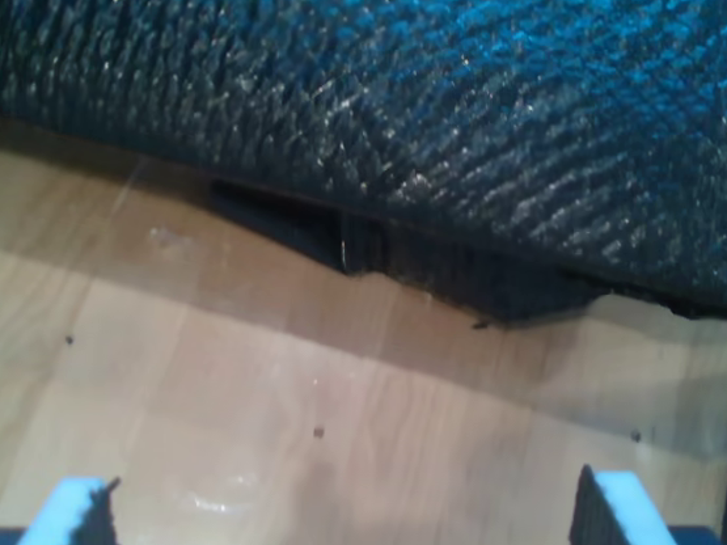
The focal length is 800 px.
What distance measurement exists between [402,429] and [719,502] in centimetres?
13.1

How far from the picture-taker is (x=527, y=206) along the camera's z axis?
0.868 ft

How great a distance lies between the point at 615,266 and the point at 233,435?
0.166 m

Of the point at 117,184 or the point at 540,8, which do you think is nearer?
the point at 540,8

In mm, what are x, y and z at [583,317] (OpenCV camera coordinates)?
(95, 20, 347)

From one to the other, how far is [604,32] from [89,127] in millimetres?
183

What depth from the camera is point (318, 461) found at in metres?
0.326

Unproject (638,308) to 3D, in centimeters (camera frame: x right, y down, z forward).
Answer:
(11.9, 1.6, 34.8)

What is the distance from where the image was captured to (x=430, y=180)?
0.267 m

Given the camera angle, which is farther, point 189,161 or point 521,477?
point 521,477

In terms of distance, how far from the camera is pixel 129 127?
10.96 inches

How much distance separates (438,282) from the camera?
0.339 meters

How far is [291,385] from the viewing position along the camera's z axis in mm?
335

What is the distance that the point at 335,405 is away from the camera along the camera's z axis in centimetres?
33.3

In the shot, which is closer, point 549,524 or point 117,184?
point 549,524

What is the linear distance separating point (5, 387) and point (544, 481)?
22.5cm

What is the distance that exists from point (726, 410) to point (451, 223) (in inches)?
6.24

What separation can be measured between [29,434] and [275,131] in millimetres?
165

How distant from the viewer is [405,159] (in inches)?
10.56

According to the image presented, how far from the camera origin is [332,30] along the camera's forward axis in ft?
0.921

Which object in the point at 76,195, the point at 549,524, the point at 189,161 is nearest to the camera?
the point at 189,161

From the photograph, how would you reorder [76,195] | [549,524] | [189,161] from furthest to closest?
1. [76,195]
2. [549,524]
3. [189,161]

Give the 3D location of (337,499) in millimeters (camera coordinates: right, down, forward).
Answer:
(-11, 91, 321)
